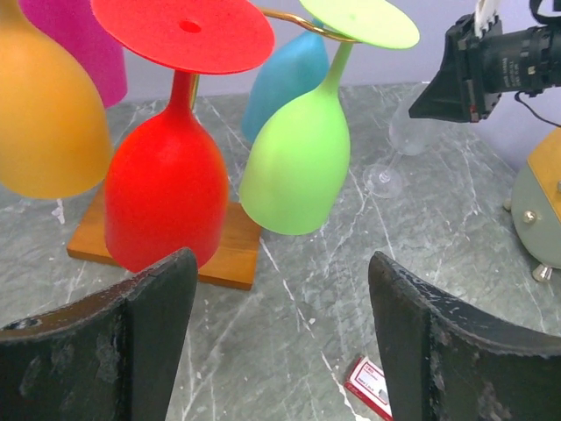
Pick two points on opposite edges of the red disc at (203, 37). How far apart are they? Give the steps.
True size ≈ 6.6 cm
Edge pixels: (113, 37), (273, 37)
Size in the image = 273 − 113 = 160 px
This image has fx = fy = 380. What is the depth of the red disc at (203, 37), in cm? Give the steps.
Distance from the camera = focal length × true size ÷ size in the image = 380 × 6.6 ÷ 160 = 15.7 cm
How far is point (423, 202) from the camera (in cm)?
66.1
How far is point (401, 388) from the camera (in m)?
0.103
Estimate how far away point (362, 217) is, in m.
0.596
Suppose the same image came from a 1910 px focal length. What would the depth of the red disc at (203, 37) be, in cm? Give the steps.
Distance from the camera = focal length × true size ÷ size in the image = 1910 × 6.6 ÷ 160 = 78.8 cm
